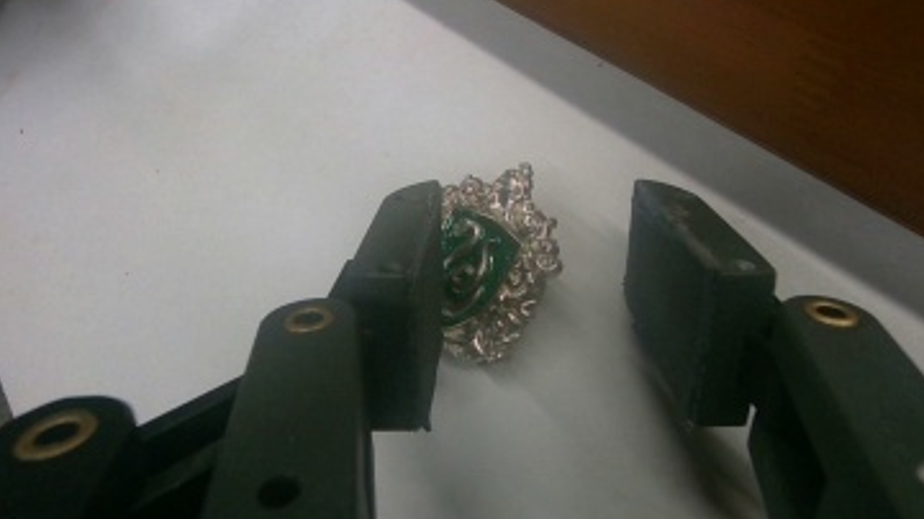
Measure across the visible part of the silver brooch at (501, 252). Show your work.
Actual size ≈ 3.4 cm
Opposite edges: (501, 175), (501, 358)
Apparent size = 358 - 175 = 183 px
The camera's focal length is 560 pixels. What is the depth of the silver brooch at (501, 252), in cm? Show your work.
Depth = focal length × actual size / apparent size = 560 × 3.4 / 183 = 10.4 cm
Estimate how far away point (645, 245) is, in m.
0.088
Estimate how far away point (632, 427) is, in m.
0.098
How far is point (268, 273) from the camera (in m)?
0.128
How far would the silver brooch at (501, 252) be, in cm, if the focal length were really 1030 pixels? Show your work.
Depth = focal length × actual size / apparent size = 1030 × 3.4 / 183 = 19.1 cm
